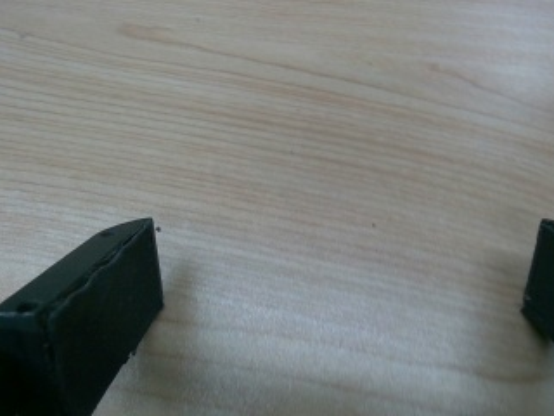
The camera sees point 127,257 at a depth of 7.2 centimeters.
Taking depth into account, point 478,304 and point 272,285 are 5.2 centimeters apart.
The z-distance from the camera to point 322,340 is 8.9 centimeters.
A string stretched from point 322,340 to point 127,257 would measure 4.7 centimeters.
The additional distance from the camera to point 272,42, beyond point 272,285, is 3.9 centimeters.
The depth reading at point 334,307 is 9.2 centimeters.
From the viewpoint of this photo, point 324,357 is 8.7 centimeters away.
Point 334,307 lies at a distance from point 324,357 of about 1.2 centimeters.
